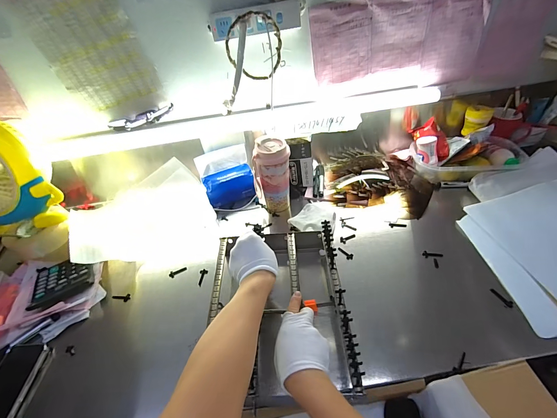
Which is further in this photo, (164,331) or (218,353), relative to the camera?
(164,331)

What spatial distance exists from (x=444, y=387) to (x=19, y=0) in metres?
1.015

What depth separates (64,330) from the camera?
532 millimetres

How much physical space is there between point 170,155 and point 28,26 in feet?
1.255

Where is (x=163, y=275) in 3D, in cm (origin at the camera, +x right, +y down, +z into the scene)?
(-25.6, 14.7, 60.1)

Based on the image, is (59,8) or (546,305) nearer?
(546,305)

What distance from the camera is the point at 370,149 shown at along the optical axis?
33.85 inches

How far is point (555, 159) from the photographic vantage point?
680 mm

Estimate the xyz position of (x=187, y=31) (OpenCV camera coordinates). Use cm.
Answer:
(-20.1, -39.2, 60.1)

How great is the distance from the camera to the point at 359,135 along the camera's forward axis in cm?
101.7

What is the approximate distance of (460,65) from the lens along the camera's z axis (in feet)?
2.296

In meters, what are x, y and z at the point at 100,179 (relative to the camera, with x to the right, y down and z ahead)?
(-0.559, -0.093, 0.850)

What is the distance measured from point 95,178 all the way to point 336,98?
766 millimetres

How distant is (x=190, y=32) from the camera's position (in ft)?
1.977

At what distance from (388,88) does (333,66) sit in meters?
0.169

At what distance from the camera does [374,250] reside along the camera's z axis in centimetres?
60.7

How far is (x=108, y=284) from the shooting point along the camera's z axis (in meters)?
0.680

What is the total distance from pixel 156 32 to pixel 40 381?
0.713 meters

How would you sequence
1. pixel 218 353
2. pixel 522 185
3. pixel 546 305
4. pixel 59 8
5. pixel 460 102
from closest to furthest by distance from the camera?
1. pixel 218 353
2. pixel 546 305
3. pixel 59 8
4. pixel 522 185
5. pixel 460 102

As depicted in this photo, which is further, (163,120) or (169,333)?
(163,120)

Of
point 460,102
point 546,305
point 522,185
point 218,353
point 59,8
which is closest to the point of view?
point 218,353

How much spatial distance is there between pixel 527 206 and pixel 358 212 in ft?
1.213

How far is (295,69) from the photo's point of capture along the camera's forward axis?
2.192 ft
